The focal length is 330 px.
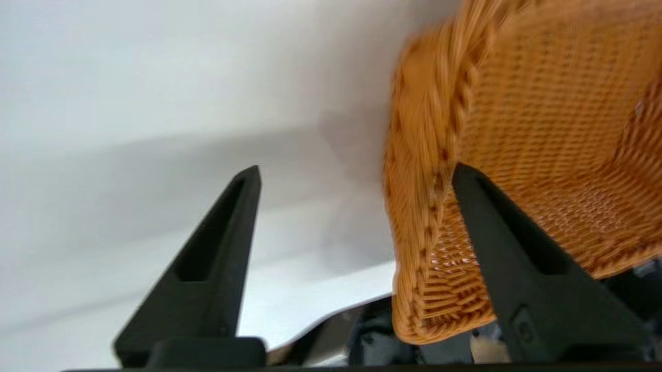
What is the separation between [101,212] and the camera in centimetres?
18.0

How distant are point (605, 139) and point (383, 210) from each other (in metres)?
0.20

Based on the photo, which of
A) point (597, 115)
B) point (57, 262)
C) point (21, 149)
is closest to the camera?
point (21, 149)

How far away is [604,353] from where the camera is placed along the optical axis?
0.209ft

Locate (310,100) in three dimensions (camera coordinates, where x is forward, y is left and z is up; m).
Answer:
(0.187, 0.015, 0.051)

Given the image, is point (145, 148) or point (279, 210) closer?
point (145, 148)

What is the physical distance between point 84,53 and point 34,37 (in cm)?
1.6

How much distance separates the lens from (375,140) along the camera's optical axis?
217mm

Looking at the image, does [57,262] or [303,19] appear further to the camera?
[57,262]

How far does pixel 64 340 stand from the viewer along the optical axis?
0.22 m

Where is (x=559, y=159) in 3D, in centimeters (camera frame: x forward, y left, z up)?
(26.8, -18.1, 2.5)

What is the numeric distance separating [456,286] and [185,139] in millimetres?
188

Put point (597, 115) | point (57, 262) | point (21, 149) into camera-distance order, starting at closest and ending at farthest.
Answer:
point (21, 149) → point (57, 262) → point (597, 115)

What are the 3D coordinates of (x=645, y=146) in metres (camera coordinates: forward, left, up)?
(0.274, -0.256, 0.036)

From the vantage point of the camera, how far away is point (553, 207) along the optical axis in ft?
0.88

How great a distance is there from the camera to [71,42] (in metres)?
0.14

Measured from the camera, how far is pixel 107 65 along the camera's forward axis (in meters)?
0.15

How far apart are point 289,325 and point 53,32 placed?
0.25 metres

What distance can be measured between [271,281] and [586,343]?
8.58 inches

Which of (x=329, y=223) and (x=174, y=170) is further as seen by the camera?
(x=329, y=223)

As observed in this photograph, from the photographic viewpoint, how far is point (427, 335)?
199 mm

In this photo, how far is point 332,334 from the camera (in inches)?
13.30
